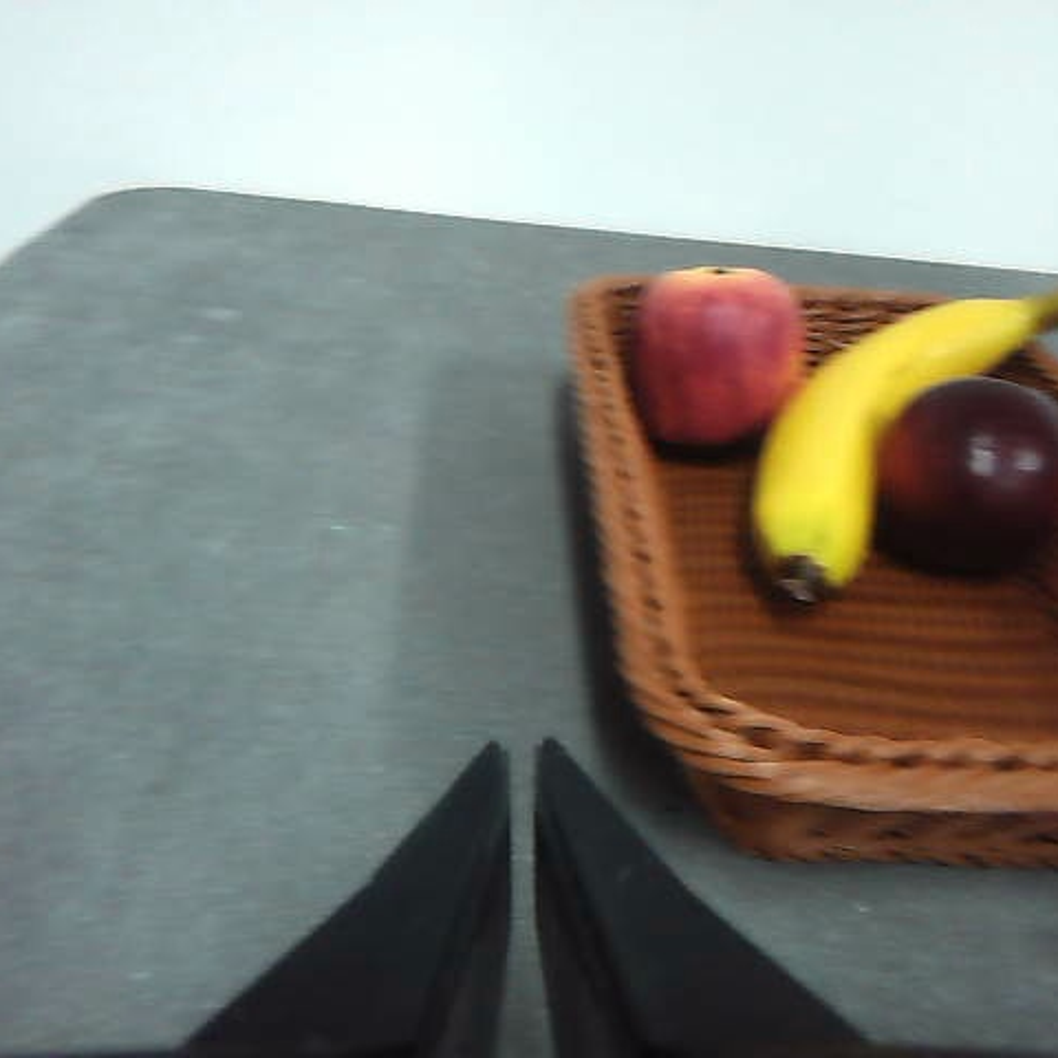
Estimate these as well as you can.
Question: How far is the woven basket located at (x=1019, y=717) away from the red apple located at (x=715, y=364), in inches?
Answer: approx 6.2 inches

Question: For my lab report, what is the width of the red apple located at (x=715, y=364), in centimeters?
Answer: Just about 6.6 centimeters.

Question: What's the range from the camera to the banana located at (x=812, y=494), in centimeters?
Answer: Looks like 32.4 centimeters.

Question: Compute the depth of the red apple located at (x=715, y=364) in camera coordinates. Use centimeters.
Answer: The depth is 37.4 centimeters.

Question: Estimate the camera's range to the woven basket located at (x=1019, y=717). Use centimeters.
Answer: I'd say 29.9 centimeters.

